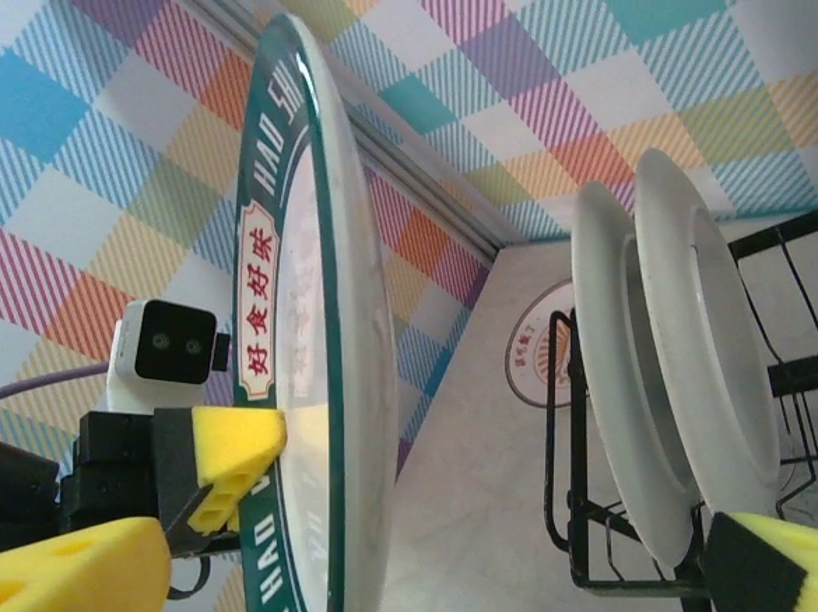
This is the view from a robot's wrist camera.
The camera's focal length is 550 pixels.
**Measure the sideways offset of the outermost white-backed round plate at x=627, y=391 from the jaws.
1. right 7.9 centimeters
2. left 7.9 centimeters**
1.

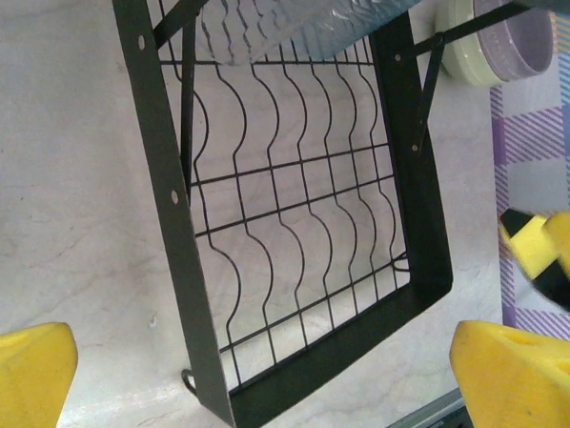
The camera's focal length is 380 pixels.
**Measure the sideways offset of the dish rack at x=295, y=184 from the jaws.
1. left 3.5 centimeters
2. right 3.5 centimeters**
2.

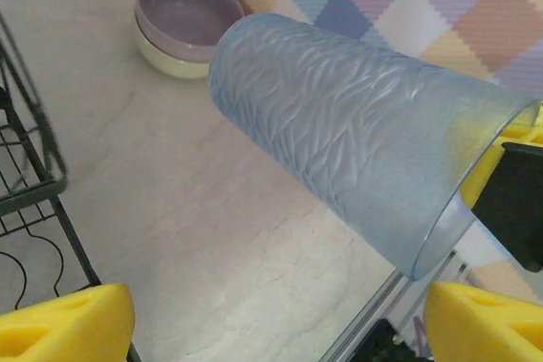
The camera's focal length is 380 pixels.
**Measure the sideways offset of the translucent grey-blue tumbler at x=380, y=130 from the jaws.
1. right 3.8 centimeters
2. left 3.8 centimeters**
1.

